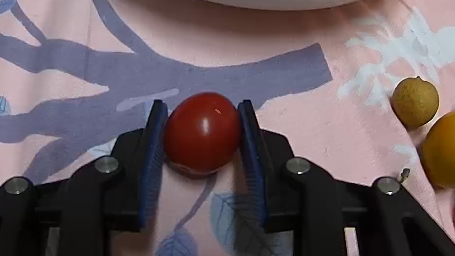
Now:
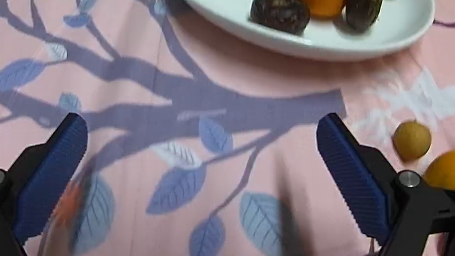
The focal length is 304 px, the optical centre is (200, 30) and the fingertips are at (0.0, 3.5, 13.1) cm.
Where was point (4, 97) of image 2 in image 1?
out of view
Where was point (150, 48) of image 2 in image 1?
[79, 24]
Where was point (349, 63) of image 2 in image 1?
[327, 10]
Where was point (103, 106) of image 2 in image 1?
[31, 106]
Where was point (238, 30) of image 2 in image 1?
out of view
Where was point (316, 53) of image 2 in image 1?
[283, 2]
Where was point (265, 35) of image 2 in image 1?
out of view
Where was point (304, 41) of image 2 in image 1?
out of view
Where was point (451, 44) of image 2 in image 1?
out of view
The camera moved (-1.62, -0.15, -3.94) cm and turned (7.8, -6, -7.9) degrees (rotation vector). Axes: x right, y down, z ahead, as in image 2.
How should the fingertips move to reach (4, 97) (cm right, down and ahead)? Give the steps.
Same point in image 1: out of view, so can't triangulate
Depth by eye ≈ 17.4 cm
Right of the camera ≈ -13.6 cm
Down from the camera ≈ 4.6 cm
From the fingertips = (right, down, depth) − fingertips = (-13.6, 4.6, 17.4) − (0.0, 3.5, 13.1) = (-13.6, 1.1, 4.3) cm
Would the fingertips close on that exact spot? no
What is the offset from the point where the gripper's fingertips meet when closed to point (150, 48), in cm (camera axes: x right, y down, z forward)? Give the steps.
Same point in image 1: (79, 24)
Lens distortion: too large to triangulate
Depth by eye ≈ 20.5 cm
Right of the camera = (x − centre x) × depth / focal length = (150 − 200) × 20.5 / 304 = -3.4 cm
Down from the camera = (y − centre y) × depth / focal length = (48 − 30) × 20.5 / 304 = 1.2 cm
From the fingertips = (right, down, depth) − fingertips = (-3.4, 1.2, 20.5) − (0.0, 3.5, 13.1) = (-3.4, -2.3, 7.4) cm
Would the fingertips close on that exact spot? no
